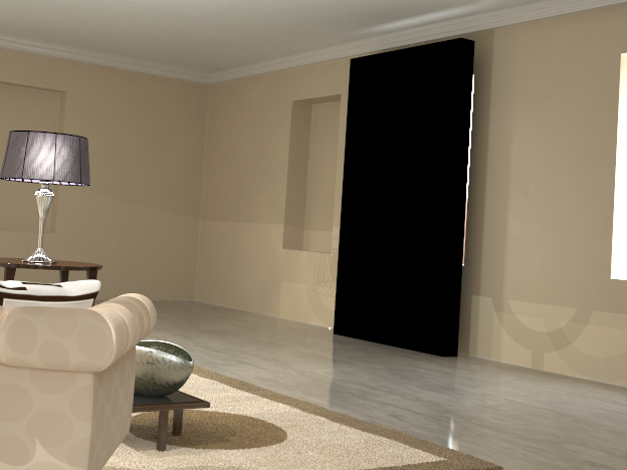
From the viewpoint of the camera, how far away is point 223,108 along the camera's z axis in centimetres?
890

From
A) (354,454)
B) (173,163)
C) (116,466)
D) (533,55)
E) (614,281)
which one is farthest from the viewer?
(173,163)

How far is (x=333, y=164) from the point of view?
782cm

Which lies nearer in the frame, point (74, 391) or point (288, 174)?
point (74, 391)

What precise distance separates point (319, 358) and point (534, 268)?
1.50m

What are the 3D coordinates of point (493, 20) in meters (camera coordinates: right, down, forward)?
(1.23, -1.46, 6.05)

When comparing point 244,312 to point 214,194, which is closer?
point 244,312

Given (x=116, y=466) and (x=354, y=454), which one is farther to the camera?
(x=354, y=454)

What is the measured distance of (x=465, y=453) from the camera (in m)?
3.27

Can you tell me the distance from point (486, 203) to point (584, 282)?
3.05 ft

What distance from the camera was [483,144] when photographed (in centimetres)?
613

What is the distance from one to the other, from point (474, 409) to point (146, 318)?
2275 millimetres

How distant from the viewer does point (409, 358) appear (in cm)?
581

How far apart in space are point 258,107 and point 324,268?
185 cm

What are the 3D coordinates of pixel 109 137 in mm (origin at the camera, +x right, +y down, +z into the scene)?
(-1975, -945, 8488)

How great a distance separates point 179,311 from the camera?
783 centimetres

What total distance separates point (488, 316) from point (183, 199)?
399cm

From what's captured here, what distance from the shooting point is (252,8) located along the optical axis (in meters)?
6.38

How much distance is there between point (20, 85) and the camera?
803cm

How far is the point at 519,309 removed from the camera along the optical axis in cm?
583

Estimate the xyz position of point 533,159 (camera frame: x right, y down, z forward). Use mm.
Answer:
(1418, -493, 5793)

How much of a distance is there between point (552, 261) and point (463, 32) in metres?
1.77

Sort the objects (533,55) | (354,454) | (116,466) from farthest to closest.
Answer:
1. (533,55)
2. (354,454)
3. (116,466)
